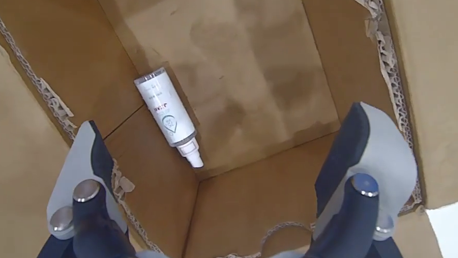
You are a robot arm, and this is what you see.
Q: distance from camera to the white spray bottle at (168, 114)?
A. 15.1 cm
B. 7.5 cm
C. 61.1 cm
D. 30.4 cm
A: D
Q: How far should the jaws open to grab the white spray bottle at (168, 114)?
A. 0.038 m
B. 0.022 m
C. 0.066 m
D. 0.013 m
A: A
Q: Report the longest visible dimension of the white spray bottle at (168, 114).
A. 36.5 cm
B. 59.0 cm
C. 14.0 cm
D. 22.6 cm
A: C
